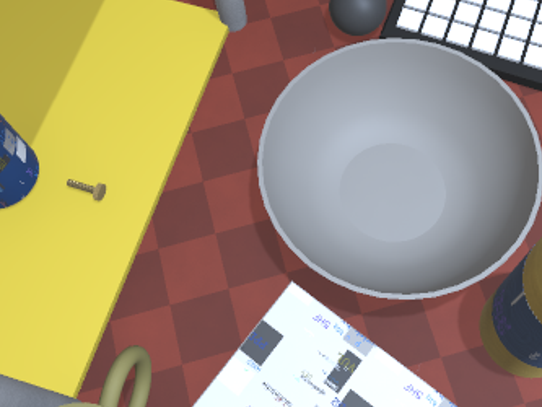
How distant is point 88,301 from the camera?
485 mm

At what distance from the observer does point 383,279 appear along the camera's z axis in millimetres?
457

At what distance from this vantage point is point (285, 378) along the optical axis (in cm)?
40.3

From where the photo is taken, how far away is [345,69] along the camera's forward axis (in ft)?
1.60

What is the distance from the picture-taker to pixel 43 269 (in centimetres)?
49.5

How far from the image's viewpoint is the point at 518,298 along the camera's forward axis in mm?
368

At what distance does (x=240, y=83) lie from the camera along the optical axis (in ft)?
1.78

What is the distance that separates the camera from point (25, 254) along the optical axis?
50.0cm
